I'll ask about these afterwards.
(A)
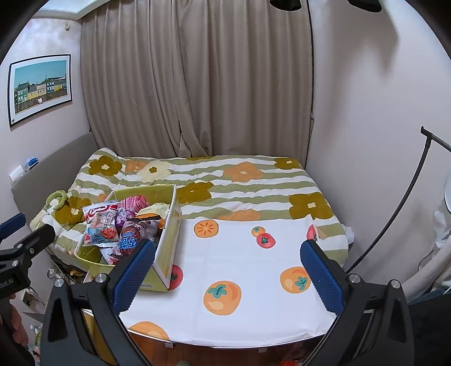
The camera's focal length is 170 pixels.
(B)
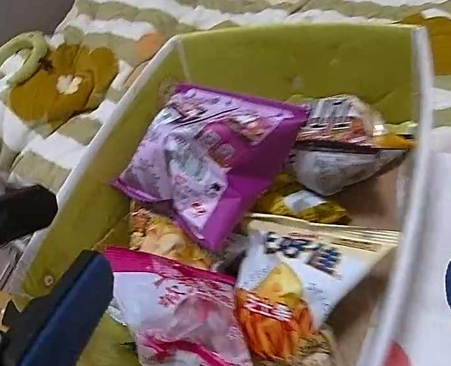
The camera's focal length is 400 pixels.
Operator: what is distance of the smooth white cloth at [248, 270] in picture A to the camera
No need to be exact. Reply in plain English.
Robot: The picture puts the smooth white cloth at [248, 270] in picture A at a depth of 17 inches.
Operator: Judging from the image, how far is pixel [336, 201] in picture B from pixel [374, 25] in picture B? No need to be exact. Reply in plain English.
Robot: The straight-line distance between pixel [336, 201] in picture B and pixel [374, 25] in picture B is 6 inches.
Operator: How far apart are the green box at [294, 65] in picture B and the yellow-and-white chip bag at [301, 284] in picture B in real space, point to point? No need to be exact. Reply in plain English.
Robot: A straight line from the green box at [294, 65] in picture B to the yellow-and-white chip bag at [301, 284] in picture B would be 9 inches long.
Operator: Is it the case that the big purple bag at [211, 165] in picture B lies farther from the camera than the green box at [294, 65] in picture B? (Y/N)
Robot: N
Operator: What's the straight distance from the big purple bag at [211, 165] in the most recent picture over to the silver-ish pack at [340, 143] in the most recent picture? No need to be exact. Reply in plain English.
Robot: From the big purple bag at [211, 165] in the most recent picture to the silver-ish pack at [340, 143] in the most recent picture it is 4 inches.
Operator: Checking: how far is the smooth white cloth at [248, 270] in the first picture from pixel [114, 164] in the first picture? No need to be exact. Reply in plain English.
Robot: The real-world distance between the smooth white cloth at [248, 270] in the first picture and pixel [114, 164] in the first picture is approximately 56 inches.
